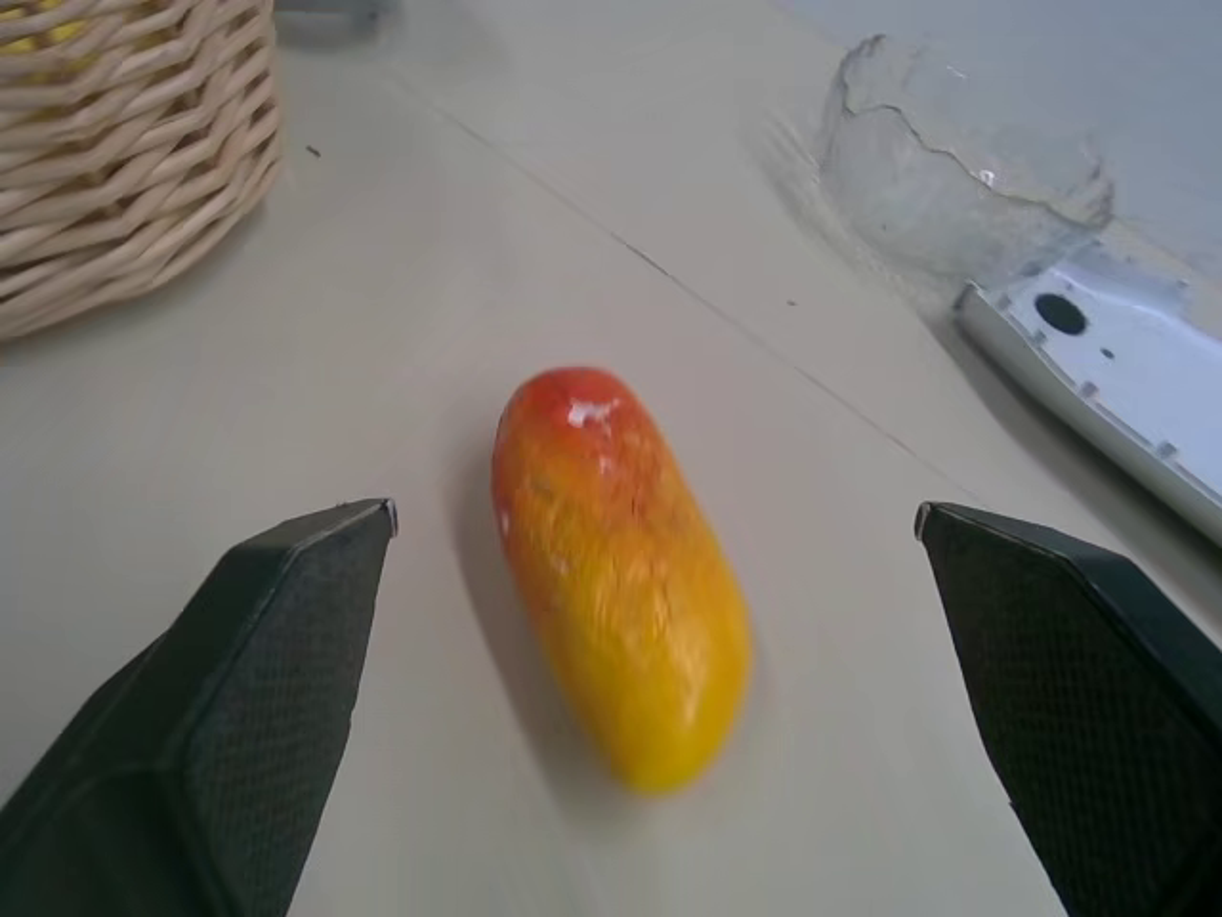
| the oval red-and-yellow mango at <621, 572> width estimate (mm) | 54 |
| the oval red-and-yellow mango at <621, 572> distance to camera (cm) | 18 |
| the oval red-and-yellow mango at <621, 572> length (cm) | 11 |
